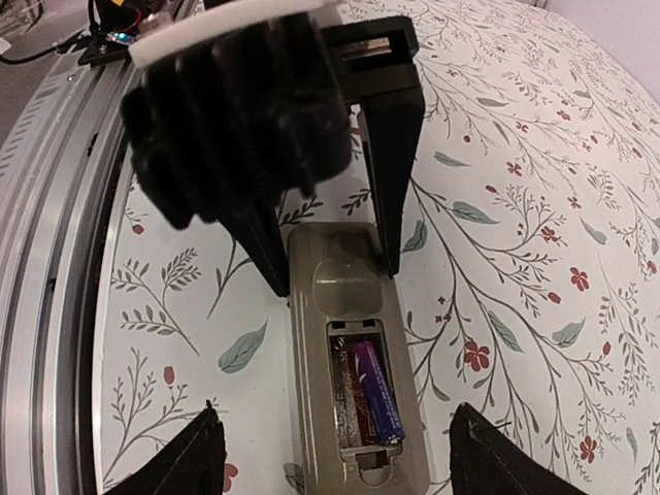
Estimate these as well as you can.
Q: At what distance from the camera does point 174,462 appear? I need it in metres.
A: About 0.063 metres.
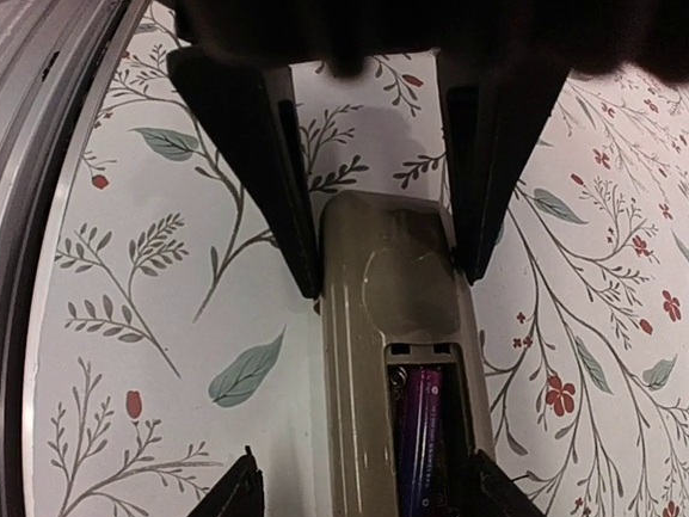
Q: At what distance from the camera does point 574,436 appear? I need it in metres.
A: About 0.125 metres.
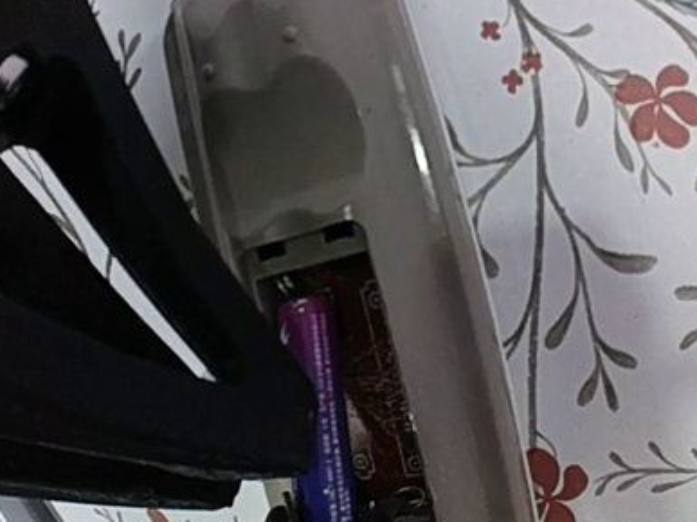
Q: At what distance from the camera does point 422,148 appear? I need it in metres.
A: About 0.094 metres.
